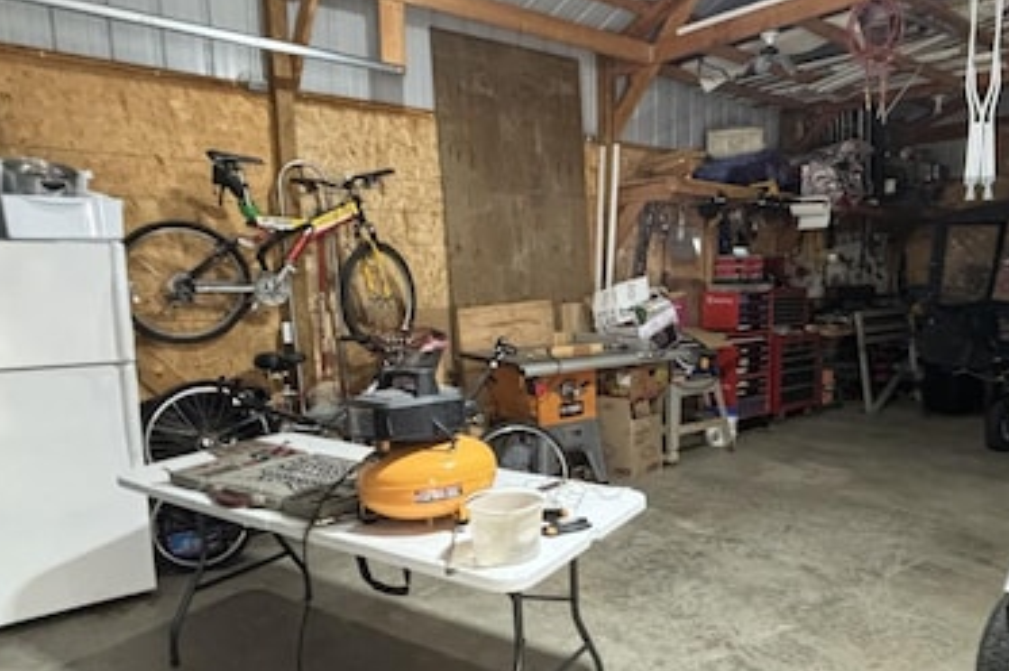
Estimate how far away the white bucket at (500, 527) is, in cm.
152.6
